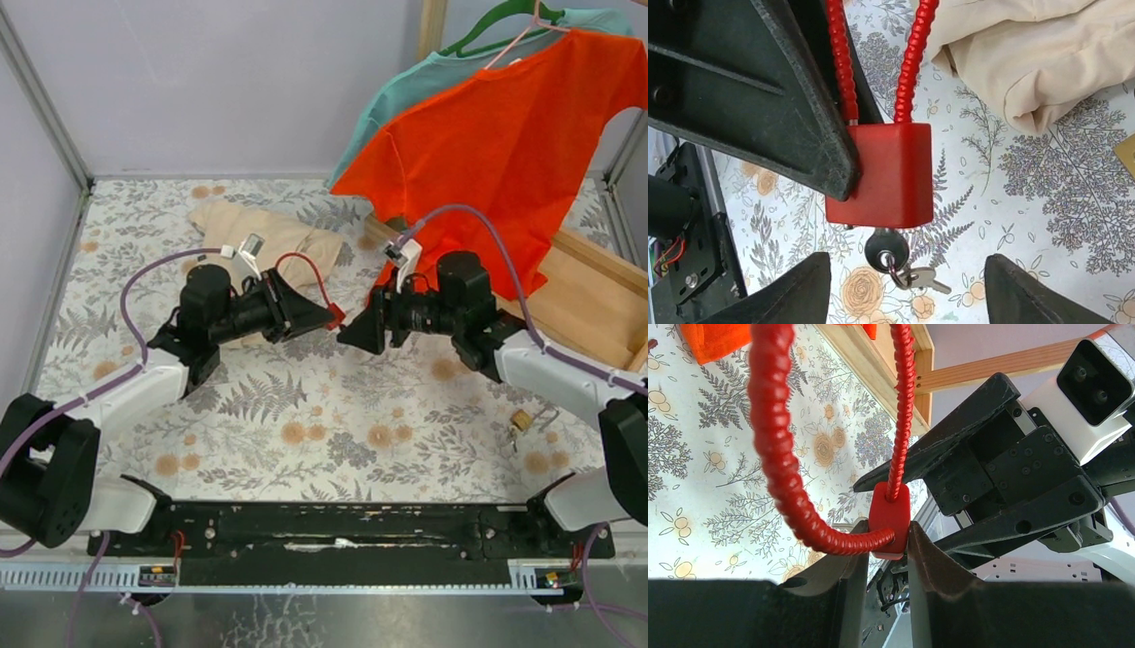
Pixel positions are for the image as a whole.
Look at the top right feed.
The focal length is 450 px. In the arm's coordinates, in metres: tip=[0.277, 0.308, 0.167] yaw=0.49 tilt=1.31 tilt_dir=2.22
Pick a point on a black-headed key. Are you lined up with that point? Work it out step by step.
Black-headed key: at (886, 249)
Where the gripper would land if it went straight down: (907, 263)
Gap right in the picture ~ -0.001 m
Gap up in the picture ~ 0.002 m
Picture right, in the arm's axes = (cos(yaw), sin(yaw)) = (cos(0.49), sin(0.49)) = (0.882, 0.471)
Picture up, in the arm's axes = (-sin(yaw), cos(yaw)) = (-0.471, 0.882)
Move = gap right * picture right + gap up * picture up = -0.001 * (0.882, 0.471) + 0.002 * (-0.471, 0.882) = (-0.002, 0.001) m
New position = tip + move = (0.277, 0.308) + (-0.002, 0.001) = (0.275, 0.309) m
Length of the move = sqrt((-0.002)**2 + 0.001**2) = 0.002 m
Lined up (within 0.02 m)? 0.002 < 0.02, so yes
